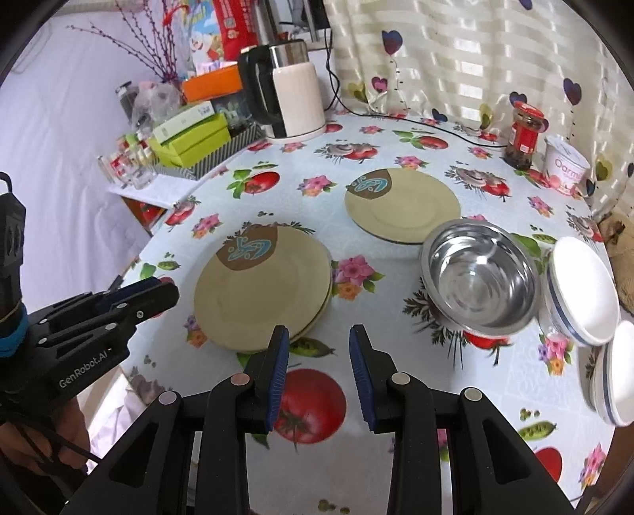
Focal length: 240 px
pixel (393, 106) camera distance: 500 mm
pixel (327, 152) distance to camera: 423 mm
Distance (pixel (198, 292), pixel (138, 376)): 135 mm
pixel (138, 376)-pixel (466, 182) closer to camera: pixel (138, 376)
camera range to pixel (198, 292): 246 mm
nearer the camera, pixel (438, 237) or pixel (279, 128): pixel (438, 237)
distance between pixel (438, 237) and pixel (279, 128): 410 mm
